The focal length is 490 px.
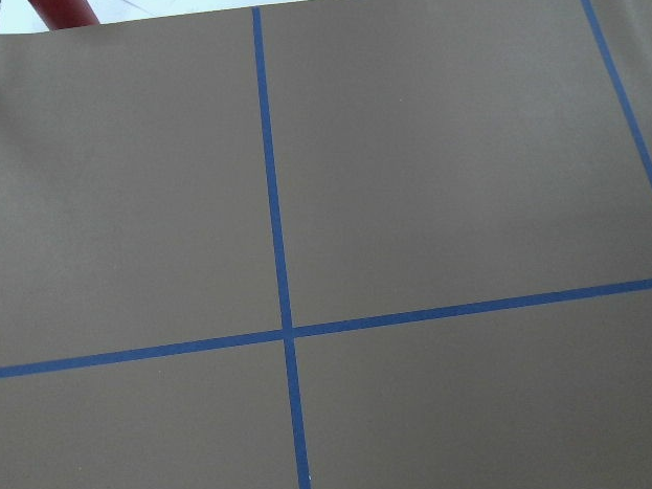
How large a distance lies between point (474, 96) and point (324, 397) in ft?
1.20

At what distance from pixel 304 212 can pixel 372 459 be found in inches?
9.77

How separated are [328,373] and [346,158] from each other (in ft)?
0.75

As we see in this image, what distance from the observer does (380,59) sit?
0.57m

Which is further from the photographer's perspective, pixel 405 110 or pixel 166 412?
pixel 405 110

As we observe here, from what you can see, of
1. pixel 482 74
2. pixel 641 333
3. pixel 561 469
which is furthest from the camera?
pixel 482 74

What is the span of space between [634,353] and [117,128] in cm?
58.4

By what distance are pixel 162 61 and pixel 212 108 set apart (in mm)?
91

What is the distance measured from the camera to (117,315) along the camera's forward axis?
1.578ft

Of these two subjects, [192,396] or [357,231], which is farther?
[357,231]

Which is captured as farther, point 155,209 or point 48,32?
point 48,32

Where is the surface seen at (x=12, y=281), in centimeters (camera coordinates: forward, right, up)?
(49.4, -32.1, -3.7)

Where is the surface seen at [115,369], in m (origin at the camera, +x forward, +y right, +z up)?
(0.465, -0.202, -0.120)

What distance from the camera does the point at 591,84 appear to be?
1.811 feet

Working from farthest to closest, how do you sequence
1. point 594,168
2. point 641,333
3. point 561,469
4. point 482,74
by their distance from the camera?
point 482,74 → point 594,168 → point 641,333 → point 561,469

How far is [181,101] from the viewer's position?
1.825 feet

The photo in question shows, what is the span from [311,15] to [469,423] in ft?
1.60

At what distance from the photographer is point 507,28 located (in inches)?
22.77

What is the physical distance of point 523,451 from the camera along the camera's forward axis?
436mm

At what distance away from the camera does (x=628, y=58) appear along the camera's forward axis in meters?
0.56

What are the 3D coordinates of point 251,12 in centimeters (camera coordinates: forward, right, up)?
(59.4, -9.1, 28.4)

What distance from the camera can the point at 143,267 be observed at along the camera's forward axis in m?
0.50

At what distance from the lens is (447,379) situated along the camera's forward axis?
1.497ft
